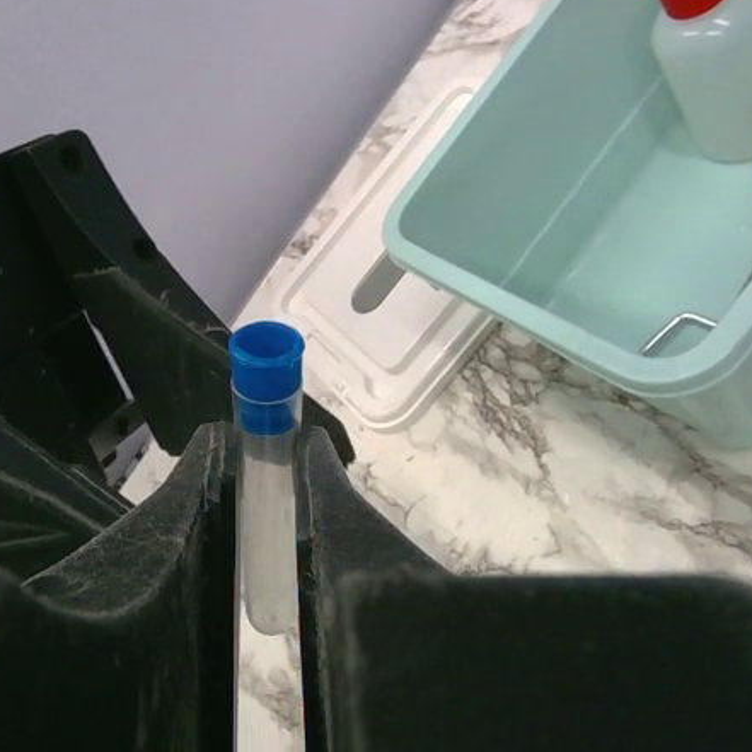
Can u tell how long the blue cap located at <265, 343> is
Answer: I make the blue cap located at <265, 343> about 2.0 cm.
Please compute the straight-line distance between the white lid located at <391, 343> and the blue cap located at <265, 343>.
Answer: Best guess: 44.4 cm.
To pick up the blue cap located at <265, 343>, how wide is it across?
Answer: About 1.2 cm across.
